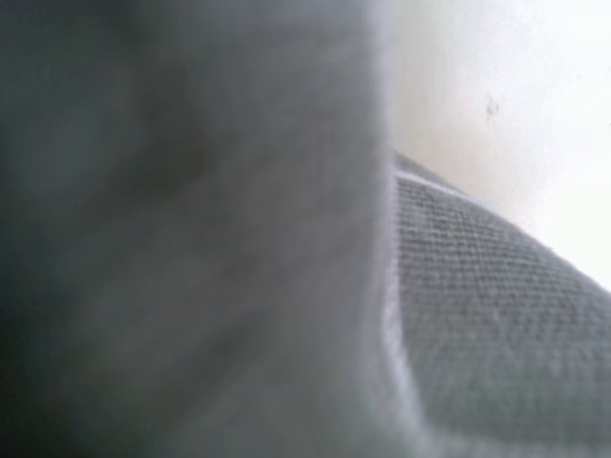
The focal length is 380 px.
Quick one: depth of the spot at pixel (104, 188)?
approximately 67 millimetres

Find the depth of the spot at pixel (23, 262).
approximately 60 millimetres

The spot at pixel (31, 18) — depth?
approximately 70 millimetres

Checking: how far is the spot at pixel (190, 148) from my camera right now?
approximately 75 millimetres

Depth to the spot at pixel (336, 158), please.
approximately 88 millimetres

